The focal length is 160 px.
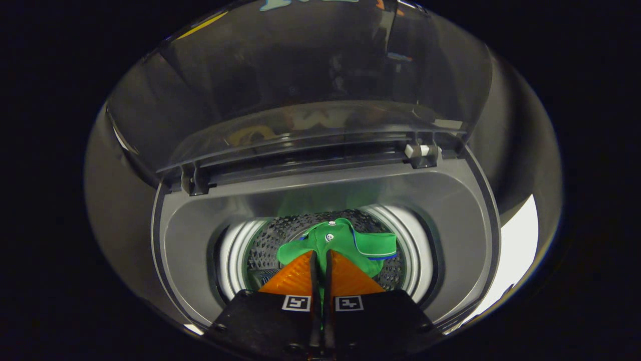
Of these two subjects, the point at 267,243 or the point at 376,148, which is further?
the point at 267,243

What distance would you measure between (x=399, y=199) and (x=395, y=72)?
136mm

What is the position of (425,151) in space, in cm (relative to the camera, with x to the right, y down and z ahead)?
(9.2, -3.3, 12.4)

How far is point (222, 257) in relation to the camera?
15.1 cm

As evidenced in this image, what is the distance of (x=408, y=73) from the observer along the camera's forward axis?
83 mm

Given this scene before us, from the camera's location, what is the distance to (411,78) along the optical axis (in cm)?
8.6

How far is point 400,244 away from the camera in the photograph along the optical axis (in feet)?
0.525

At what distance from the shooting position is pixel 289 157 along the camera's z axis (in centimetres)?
14.5

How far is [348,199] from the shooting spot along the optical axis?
0.147 metres

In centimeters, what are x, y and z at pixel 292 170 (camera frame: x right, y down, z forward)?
(-2.8, -1.2, 14.0)

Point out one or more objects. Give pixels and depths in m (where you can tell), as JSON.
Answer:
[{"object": "green garment", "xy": [345, 243]}, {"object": "washing machine drum", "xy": [265, 245], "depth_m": 0.170}, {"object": "grey plastic top deck", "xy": [190, 241]}]

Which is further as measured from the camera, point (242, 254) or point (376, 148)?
point (242, 254)

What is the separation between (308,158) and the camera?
5.62 inches

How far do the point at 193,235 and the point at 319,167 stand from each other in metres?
0.179

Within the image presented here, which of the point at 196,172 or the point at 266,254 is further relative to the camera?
the point at 266,254

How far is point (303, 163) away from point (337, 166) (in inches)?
1.19

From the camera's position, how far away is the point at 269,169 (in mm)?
145

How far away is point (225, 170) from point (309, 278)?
0.143 m
